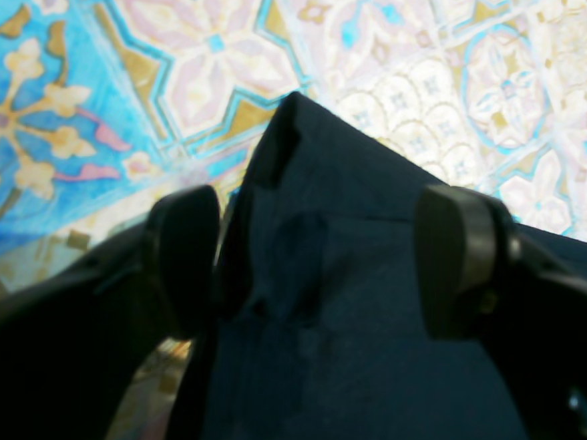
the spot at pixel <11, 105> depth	5.9in
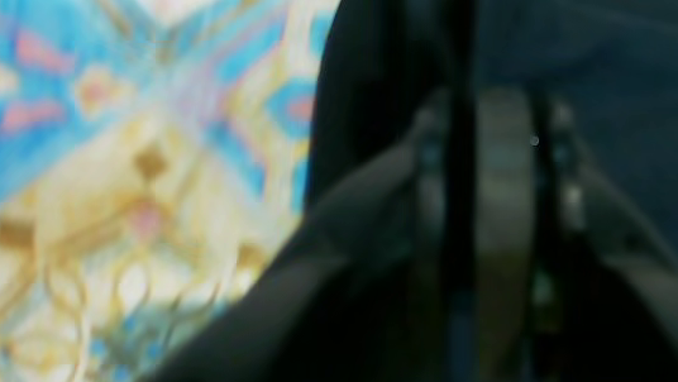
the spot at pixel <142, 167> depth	7.1in
